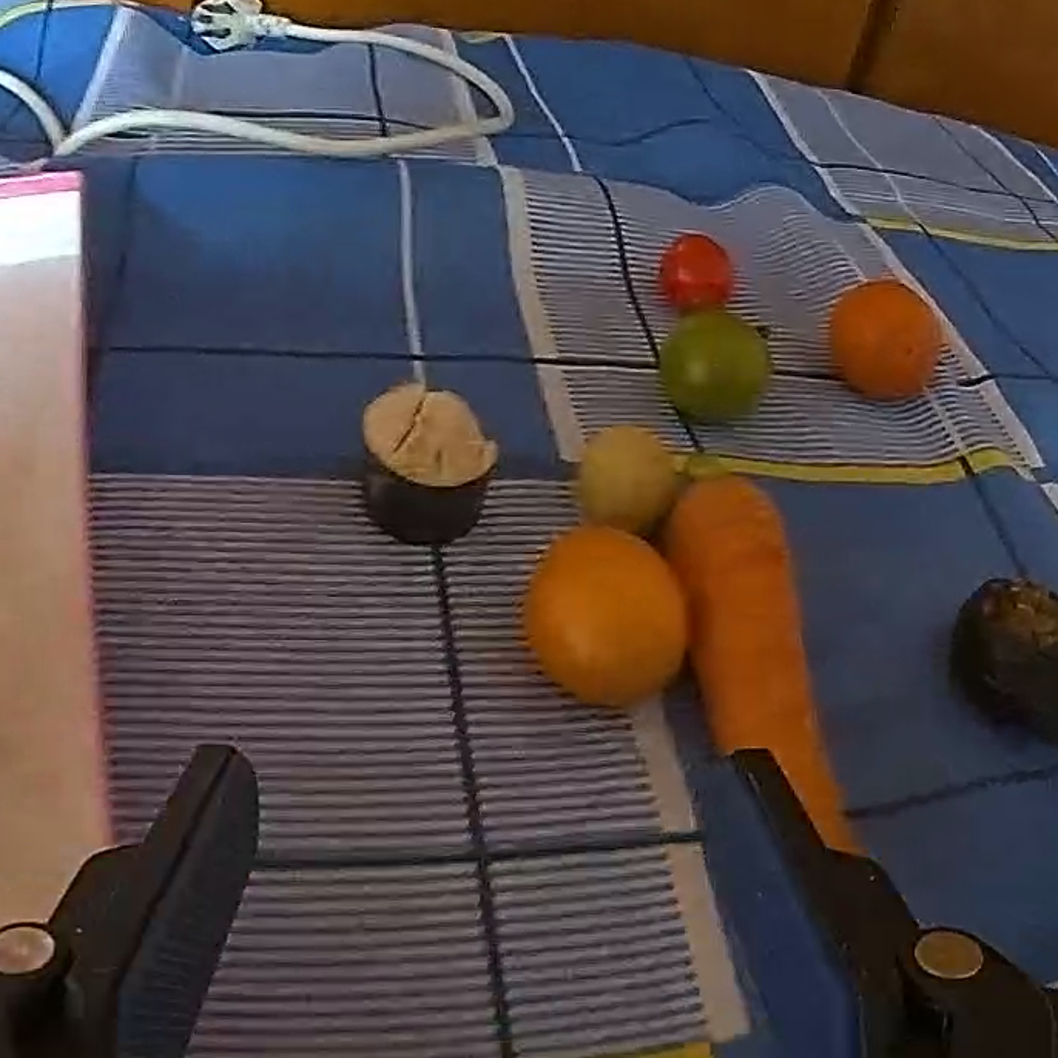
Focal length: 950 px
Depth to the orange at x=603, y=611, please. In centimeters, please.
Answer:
roughly 19.3 cm
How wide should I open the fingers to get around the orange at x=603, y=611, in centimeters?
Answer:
roughly 3.6 cm
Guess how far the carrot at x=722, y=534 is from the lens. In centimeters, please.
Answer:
roughly 21.1 cm
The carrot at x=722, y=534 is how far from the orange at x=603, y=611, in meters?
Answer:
roughly 0.038 m
